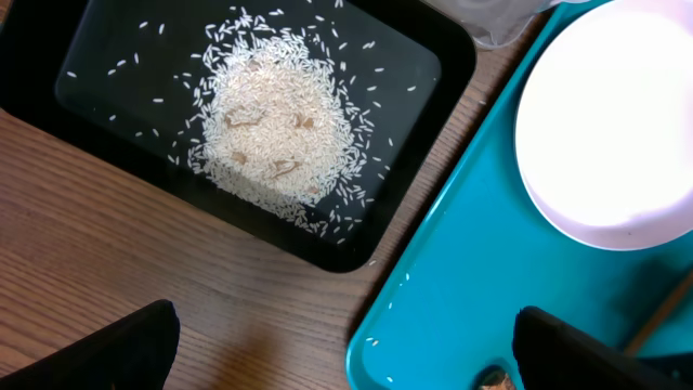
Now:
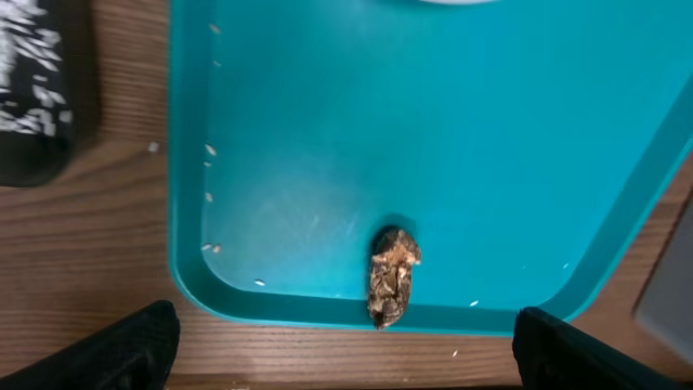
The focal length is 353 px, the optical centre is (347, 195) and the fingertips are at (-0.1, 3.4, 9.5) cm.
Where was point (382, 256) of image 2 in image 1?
[491, 387]
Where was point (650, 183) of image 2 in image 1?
out of view
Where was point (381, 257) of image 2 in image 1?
[489, 388]
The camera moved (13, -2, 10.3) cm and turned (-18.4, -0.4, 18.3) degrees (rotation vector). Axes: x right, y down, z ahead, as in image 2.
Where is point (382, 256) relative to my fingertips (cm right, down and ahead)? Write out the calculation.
Same point in image 1: (491, 387)
Lens distortion: small
With the camera's turn undone = (491, 387) rotated by (18.4, 0.4, -18.3) degrees = (512, 212)
Disparity in x = 512 - 382 = 130 px
Pixels from centre = 512 - 347 = 165 px
Depth = (focal length × move right - pixels from centre × move ahead) / disparity = (353 × 13 - 165 × 10.3) / 130 = (4589 - 1699.5) / 130 = 2889.5 / 130 = 22.2 cm
Right of the camera = (x - centre x) × depth / focal length = (382 - 347) × 22.2 / 353 = 2.2 cm
Down from the camera = (y - centre y) × depth / focal length = (256 - 195) × 22.2 / 353 = 3.8 cm
Offset = (right, down, depth) - fingertips = (2.2, 3.8, 22.2) - (-0.1, 3.4, 9.5) = (2.3, 0.4, 12.7) cm
Between the fingers? no
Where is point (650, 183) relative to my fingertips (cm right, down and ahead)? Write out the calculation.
Same point in image 1: out of view, so can't triangulate
Depth by eye ≈ 23.1 cm
Right of the camera ≈ 20.1 cm
Down from the camera ≈ -0.8 cm
Offset = (right, down, depth) - fingertips = (20.1, -0.8, 23.1) - (-0.1, 3.4, 9.5) = (20.2, -4.2, 13.6) cm
Between the fingers? no
